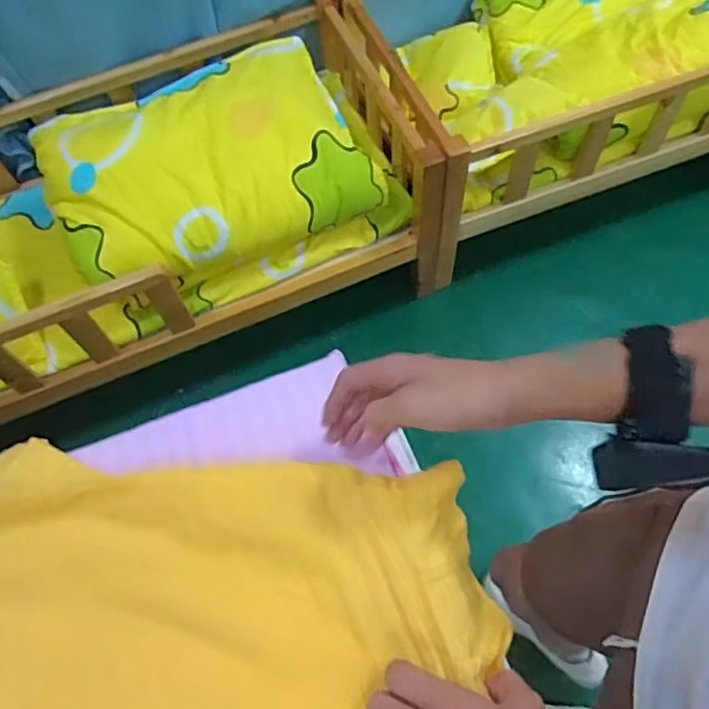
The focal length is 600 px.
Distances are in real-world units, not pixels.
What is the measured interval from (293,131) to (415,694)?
4.173 feet

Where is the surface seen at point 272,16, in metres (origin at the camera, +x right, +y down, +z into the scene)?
(-0.222, -0.914, 1.636)

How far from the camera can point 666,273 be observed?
2.037 m

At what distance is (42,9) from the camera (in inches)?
55.72

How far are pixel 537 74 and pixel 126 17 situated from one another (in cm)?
106.4

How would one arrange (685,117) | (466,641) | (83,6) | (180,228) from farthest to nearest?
1. (685,117)
2. (83,6)
3. (180,228)
4. (466,641)

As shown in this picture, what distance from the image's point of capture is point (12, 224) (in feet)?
5.690

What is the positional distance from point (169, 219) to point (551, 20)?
1.269m

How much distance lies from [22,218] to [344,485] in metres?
1.661

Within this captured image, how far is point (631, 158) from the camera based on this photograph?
5.396 feet

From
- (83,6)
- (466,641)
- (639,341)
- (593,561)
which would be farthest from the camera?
(83,6)

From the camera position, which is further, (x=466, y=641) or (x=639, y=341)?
(x=466, y=641)

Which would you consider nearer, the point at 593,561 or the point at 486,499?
the point at 593,561

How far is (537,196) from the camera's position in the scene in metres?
1.594

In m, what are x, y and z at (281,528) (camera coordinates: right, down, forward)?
(-0.058, 0.138, 0.481)

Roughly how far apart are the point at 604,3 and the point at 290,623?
193.2 cm

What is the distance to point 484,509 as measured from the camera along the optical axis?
4.856 feet

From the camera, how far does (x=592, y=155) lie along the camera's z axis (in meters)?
1.596

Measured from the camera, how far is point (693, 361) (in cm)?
36.1

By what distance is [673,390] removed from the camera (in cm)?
36.7

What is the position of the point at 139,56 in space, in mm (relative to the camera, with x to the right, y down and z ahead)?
(-588, -816, 1657)

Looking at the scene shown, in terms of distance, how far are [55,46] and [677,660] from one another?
5.758 ft
